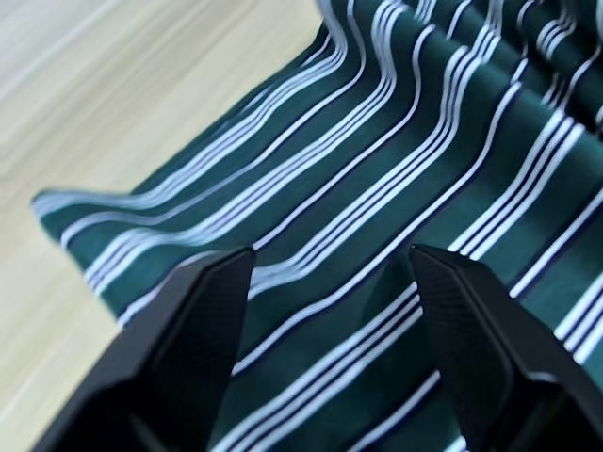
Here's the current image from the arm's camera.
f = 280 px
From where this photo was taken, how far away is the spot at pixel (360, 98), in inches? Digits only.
5.8
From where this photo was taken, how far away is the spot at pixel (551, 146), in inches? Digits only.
3.9
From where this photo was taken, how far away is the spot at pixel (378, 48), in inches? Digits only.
5.4
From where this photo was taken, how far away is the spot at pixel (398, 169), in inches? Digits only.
5.0
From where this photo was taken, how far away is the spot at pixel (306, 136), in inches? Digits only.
5.7
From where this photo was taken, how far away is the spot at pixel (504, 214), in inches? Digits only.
4.2
